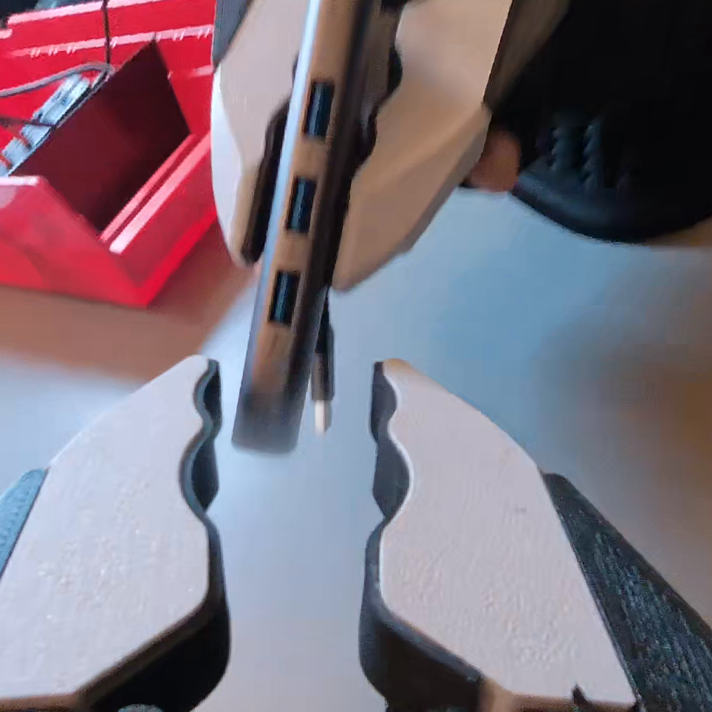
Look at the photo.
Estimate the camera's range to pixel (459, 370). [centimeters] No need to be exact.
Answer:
29 cm
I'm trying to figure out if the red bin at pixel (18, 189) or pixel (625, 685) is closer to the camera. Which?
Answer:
Pixel (625, 685)
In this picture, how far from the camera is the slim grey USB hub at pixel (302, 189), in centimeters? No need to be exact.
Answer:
13 cm
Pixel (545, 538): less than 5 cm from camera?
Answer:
No
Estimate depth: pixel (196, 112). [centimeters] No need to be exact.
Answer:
48 cm
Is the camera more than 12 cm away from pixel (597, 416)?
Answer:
Yes
